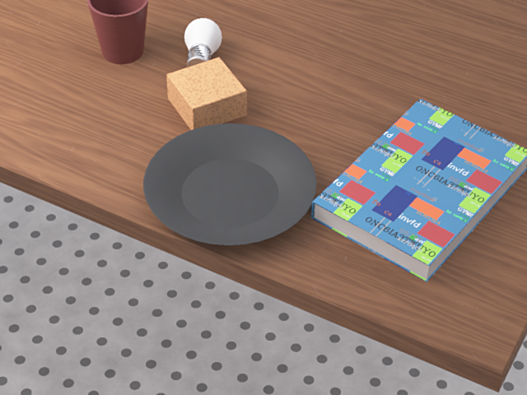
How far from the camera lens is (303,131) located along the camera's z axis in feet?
4.24

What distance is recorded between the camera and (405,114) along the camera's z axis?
4.187 feet

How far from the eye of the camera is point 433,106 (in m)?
1.29

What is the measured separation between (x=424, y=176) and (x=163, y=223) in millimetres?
272

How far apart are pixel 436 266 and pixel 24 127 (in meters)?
0.47

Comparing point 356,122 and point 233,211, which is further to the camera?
point 356,122

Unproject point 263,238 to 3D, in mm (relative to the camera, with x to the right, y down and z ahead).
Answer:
(0, 40, 1152)

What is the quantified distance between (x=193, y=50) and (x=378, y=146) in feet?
0.82

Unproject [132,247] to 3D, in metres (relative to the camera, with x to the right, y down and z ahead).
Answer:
(-0.239, 0.091, 2.156)

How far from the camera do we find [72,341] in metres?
2.00

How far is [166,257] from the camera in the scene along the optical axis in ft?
7.02

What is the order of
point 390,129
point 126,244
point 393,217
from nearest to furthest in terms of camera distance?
point 393,217 < point 390,129 < point 126,244

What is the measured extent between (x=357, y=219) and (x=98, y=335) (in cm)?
95.1

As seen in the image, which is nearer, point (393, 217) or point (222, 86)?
point (393, 217)

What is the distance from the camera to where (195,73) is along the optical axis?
130.2 centimetres

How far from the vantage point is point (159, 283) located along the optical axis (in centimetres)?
209.6

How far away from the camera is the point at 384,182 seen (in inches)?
47.35
